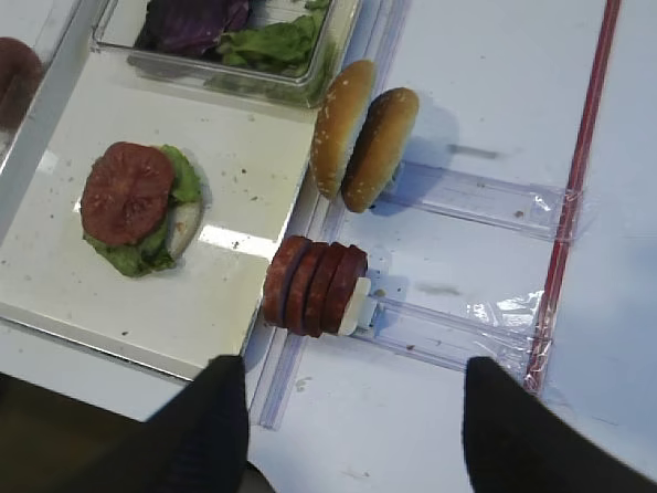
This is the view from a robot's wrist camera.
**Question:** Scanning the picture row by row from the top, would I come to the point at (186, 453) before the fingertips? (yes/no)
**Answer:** No.

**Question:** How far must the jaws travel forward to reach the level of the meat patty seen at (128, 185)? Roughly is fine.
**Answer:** Roughly 30 cm.

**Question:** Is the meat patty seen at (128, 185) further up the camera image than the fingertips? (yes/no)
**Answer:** Yes.

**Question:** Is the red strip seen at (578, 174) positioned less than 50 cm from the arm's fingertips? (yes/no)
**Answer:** Yes.

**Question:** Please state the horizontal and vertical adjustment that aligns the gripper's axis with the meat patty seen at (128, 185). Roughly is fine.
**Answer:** 17 cm left and 3 cm down.

